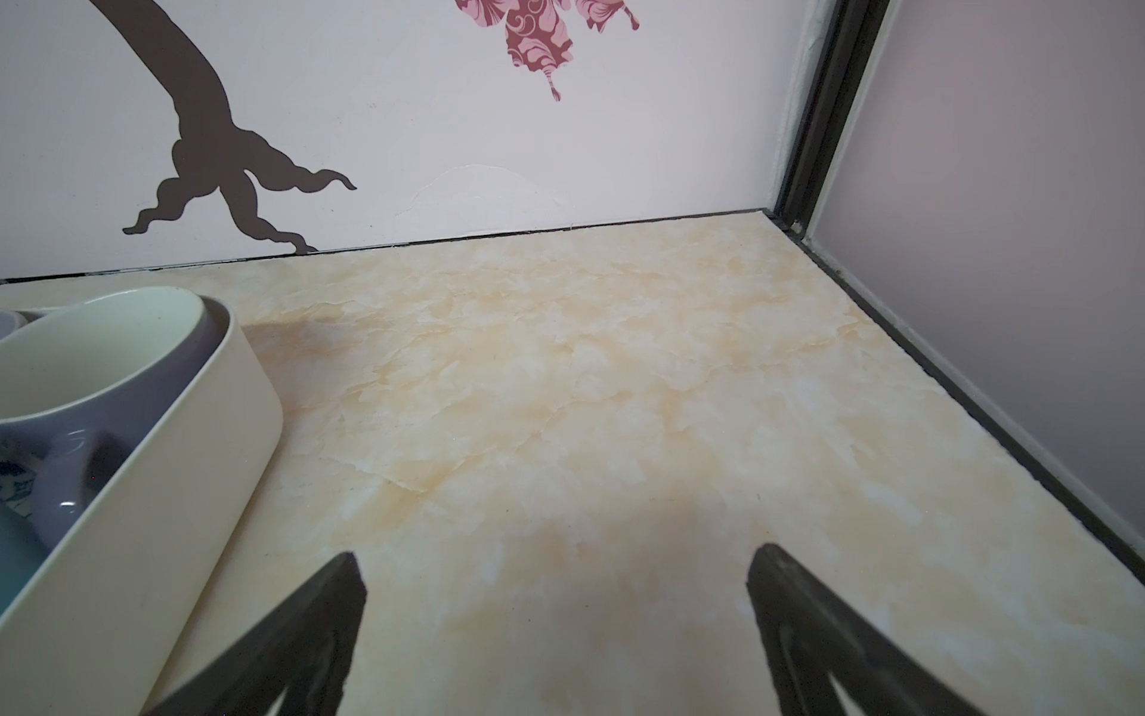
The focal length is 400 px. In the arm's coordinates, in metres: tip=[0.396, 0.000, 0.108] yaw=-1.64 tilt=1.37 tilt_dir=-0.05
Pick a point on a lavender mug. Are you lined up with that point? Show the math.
Lavender mug: pixel (97, 366)
Going straight down, the gripper lands at: (570, 690)
Offset right in the picture: about -0.241 m
Offset up in the picture: about 0.115 m
Picture right, in the arm's axes = (cos(yaw), sin(yaw)) = (cos(-1.64), sin(-1.64)) = (-0.069, -0.998)
Picture up, in the arm's axes = (-sin(yaw), cos(yaw)) = (0.998, -0.069)
Move = offset right * picture right + offset up * picture up = -0.241 * (-0.069, -0.998) + 0.115 * (0.998, -0.069) = (0.131, 0.233) m
Target = tip + move = (0.396, 0.000) + (0.131, 0.233) = (0.527, 0.233) m
Length of the move = sqrt(0.131^2 + 0.233^2) = 0.267 m
Lined up (within 0.02 m)? 0.267 >= 0.02, so no
